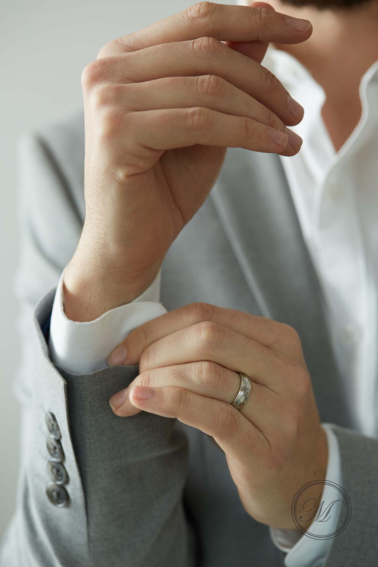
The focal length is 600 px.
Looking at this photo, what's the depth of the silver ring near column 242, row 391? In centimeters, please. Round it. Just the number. 31
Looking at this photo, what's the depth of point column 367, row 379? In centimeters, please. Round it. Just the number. 46
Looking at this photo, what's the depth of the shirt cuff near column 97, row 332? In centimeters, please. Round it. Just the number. 33
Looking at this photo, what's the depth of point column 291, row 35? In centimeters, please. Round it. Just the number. 30
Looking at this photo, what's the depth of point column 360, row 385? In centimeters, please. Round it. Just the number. 47
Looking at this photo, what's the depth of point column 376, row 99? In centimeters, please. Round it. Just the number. 44
